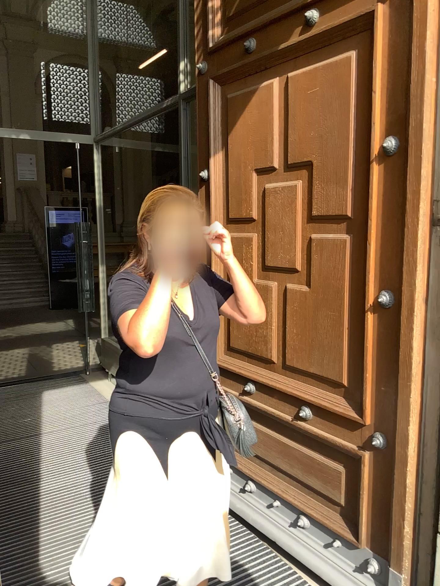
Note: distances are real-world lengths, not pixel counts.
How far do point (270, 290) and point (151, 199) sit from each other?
2.98 feet

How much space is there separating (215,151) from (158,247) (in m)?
1.25

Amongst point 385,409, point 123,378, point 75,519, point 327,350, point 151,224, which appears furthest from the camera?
point 75,519

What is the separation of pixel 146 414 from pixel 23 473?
1.86 meters

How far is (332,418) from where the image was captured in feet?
6.47

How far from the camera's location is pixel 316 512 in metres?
2.07

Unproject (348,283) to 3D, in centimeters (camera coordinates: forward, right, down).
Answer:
(184, 49, -1)

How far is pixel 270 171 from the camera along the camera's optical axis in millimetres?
2160

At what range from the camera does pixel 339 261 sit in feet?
6.14

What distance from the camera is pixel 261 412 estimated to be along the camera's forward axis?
2.35 m

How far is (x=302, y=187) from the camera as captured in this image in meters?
2.01

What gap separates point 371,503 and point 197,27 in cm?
234

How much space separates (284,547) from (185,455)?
3.28ft

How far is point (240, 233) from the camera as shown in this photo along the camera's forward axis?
238cm

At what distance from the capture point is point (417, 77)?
150 cm

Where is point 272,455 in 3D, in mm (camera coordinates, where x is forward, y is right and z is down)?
(2289, 251, 792)

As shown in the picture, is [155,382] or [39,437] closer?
[155,382]

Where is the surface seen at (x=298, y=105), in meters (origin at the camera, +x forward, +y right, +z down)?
(1.98, 0.32, -0.73)

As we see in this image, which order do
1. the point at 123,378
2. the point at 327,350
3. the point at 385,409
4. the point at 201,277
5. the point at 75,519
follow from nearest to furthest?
the point at 123,378, the point at 201,277, the point at 385,409, the point at 327,350, the point at 75,519

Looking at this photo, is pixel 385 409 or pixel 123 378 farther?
pixel 385 409

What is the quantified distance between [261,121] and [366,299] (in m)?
0.94

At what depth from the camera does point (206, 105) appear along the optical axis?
98.4 inches

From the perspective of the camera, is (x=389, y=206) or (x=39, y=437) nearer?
(x=389, y=206)
